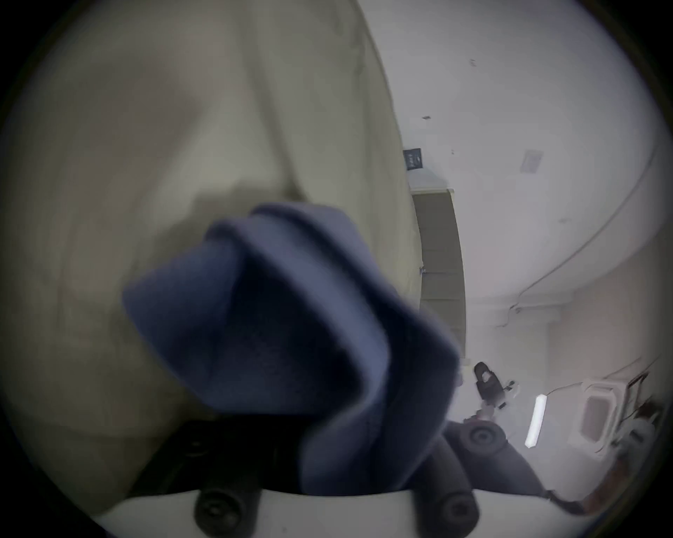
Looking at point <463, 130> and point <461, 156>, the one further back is point <461, 156>.
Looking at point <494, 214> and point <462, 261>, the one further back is point <494, 214>.
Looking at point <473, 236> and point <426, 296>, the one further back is point <473, 236>.
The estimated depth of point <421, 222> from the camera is 121.5 centimetres.
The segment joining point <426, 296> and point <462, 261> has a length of 31.9 centimetres.
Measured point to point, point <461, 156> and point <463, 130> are 20.7 centimetres apart.
